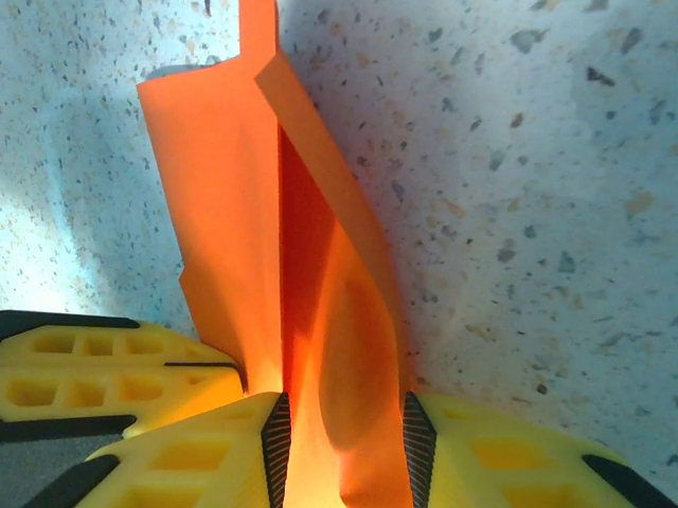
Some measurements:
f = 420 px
Q: nearer the camera? the surface at (119, 429) or the surface at (130, 283)
A: the surface at (119, 429)
Q: Say the depth of the surface at (192, 80). Answer in mm.
A: 103 millimeters
Q: What's the distance to the surface at (423, 211) from the camera position, in mm?
A: 81 millimeters
Q: In this picture, how far from the camera is the surface at (350, 224), in mm?
A: 85 millimeters
Q: Which has more distance from the camera: the surface at (609, 387) or the surface at (70, 236)?
A: the surface at (70, 236)
